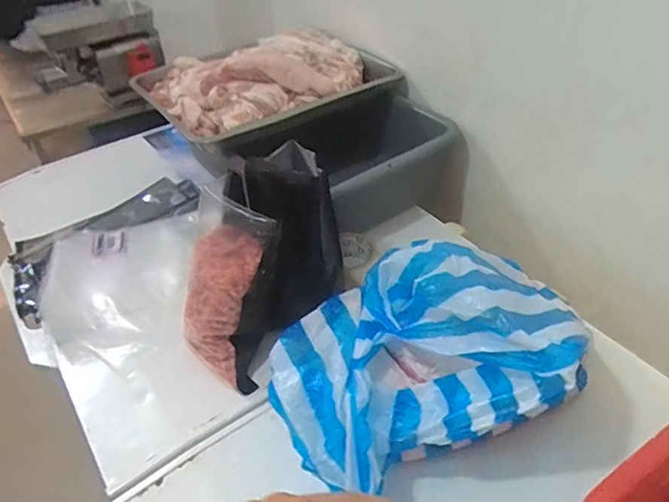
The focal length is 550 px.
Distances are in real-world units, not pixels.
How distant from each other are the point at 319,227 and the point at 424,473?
328 mm

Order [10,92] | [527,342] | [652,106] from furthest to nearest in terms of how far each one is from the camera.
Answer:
[10,92] > [652,106] > [527,342]

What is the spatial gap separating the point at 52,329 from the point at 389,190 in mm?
579

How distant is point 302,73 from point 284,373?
0.583 m

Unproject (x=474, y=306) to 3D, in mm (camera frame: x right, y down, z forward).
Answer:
(131, 51, 505)

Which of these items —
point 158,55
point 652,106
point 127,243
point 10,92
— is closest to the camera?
point 652,106

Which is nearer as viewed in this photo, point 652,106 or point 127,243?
point 652,106

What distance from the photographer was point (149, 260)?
947mm

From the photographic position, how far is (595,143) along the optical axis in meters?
0.797

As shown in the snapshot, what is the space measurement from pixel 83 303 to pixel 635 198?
2.810 ft

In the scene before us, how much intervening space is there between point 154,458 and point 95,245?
16.99 inches

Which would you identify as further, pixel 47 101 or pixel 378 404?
pixel 47 101

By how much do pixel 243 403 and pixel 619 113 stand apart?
65.5 centimetres

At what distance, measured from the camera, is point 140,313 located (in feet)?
2.859

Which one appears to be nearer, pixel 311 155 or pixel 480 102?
pixel 311 155

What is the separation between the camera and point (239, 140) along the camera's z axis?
0.927 m

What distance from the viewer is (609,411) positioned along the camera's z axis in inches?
25.63

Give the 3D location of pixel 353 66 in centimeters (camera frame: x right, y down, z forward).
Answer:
(3.7, -35.6, 106.0)

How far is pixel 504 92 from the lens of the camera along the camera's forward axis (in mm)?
878

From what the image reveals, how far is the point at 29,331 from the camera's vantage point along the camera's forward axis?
0.882m

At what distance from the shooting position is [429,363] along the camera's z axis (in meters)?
0.630

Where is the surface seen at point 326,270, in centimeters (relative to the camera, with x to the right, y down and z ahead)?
(-1.1, 2.7, 76.4)

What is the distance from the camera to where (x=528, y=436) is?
650 millimetres
